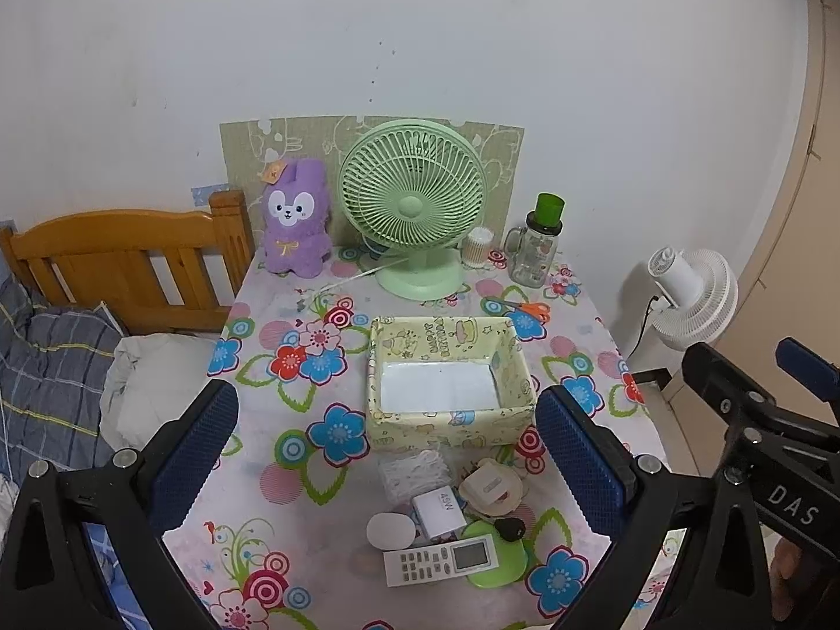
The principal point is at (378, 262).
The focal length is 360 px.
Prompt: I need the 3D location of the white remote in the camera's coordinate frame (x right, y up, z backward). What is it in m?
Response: (0.095, -0.296, -0.293)

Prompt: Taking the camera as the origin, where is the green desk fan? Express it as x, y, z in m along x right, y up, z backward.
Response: (0.035, 0.131, -0.464)

